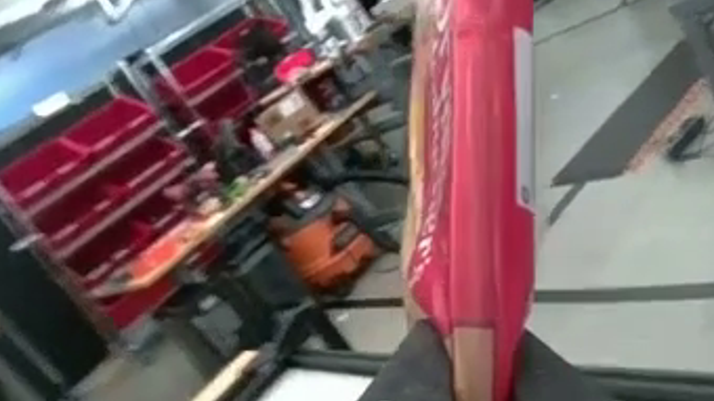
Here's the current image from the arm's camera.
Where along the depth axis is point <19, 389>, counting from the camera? 2.81 m from the camera.
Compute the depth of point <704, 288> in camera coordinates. 1.85 m from the camera.
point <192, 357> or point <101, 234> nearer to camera Point <192, 357> is the nearer one.
